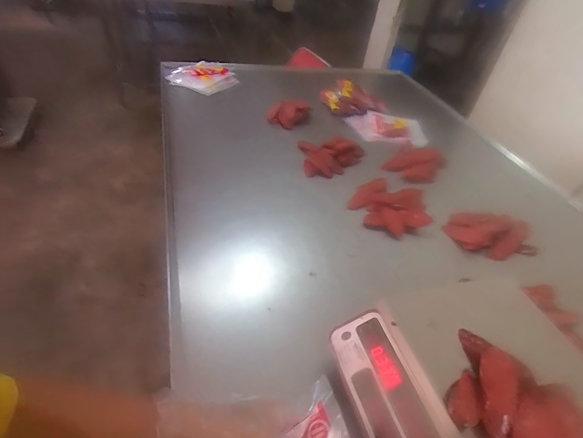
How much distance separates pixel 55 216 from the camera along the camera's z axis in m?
1.752

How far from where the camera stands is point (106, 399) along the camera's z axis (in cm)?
32.5

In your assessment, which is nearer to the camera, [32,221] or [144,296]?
[144,296]

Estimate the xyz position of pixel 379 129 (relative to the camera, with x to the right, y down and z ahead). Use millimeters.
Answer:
(304, -306, 1157)

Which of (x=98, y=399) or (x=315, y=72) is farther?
(x=315, y=72)

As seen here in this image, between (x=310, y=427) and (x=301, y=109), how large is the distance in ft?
3.080

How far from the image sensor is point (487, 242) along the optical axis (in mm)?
742

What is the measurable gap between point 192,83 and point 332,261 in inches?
36.27

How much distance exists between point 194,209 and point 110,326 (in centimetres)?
102.5

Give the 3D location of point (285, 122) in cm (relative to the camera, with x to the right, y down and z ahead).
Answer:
(-1.9, -30.1, 105.4)

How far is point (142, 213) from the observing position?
1.724m

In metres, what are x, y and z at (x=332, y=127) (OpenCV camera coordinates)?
(0.135, -0.300, 1.101)

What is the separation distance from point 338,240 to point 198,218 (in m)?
0.325

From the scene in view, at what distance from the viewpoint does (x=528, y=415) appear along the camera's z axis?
1.160 feet

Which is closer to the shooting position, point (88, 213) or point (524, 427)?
point (524, 427)

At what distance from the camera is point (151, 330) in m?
1.444

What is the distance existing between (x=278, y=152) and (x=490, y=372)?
0.720 metres

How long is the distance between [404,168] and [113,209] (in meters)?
1.557

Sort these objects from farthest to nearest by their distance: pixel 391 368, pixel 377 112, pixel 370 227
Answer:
pixel 377 112 > pixel 370 227 > pixel 391 368

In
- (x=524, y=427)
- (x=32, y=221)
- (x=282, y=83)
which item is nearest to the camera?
(x=524, y=427)

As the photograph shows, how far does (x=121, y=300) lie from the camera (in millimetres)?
1508

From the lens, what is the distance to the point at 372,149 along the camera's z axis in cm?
105.0

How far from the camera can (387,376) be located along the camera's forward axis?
0.441 meters
